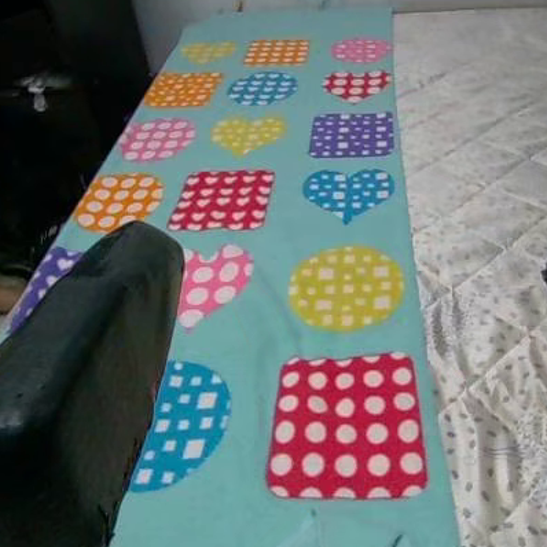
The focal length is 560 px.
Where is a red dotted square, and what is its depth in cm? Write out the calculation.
Position in the image: (345, 430)
Endpoints: (274, 426), (421, 426)
Span in pixels = 421 − 274 = 147 px
True span ≈ 13.5 cm
Distance from the camera = focal length × true span / span in pixels = 560 × 13.5 / 147 = 51.4 cm
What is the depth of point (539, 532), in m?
0.436
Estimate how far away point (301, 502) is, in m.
0.461
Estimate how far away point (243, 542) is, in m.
0.439
